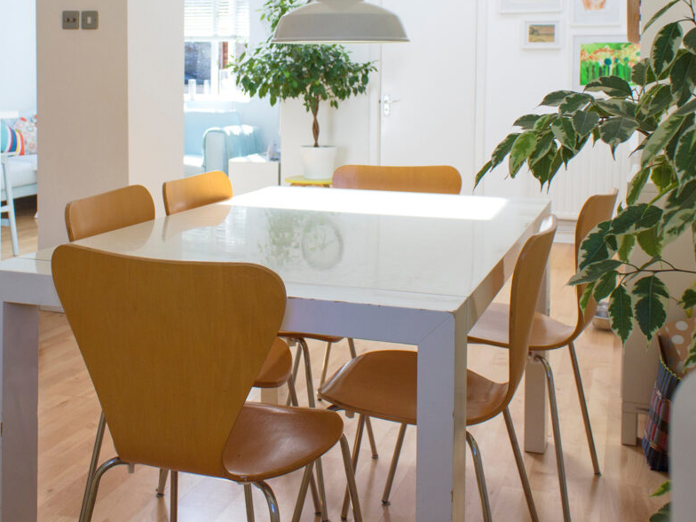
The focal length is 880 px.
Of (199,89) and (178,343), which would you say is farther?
(199,89)

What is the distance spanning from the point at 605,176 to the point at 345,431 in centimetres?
429

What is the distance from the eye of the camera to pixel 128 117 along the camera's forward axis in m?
4.24

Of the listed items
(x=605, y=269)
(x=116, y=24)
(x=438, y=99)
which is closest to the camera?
(x=605, y=269)

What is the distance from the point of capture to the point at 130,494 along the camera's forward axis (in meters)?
2.43

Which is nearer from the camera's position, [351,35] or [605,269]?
[605,269]

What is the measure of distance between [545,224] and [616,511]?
841 mm

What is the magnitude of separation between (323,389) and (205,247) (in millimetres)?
424

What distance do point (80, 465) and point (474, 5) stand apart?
5005 mm

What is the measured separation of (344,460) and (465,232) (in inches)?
30.3

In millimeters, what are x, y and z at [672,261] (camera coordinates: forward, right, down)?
(2636, 976, 1)

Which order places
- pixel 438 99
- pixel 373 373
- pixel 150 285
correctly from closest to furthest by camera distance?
pixel 150 285 → pixel 373 373 → pixel 438 99

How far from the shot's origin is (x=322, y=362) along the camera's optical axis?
3652 mm

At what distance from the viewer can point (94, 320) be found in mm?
1477

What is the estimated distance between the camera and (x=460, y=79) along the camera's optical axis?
21.9 ft

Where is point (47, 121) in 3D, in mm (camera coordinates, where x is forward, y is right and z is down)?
(4390, -1478, -688)

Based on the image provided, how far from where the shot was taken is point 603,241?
1.01 m

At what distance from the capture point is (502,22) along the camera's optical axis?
658 centimetres

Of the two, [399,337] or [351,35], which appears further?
[351,35]

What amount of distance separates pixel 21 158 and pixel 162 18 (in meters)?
3.43

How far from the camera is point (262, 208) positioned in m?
2.78

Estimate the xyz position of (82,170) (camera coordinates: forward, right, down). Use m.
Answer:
(4.36, -1.30, -0.44)

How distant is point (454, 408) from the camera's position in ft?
4.74
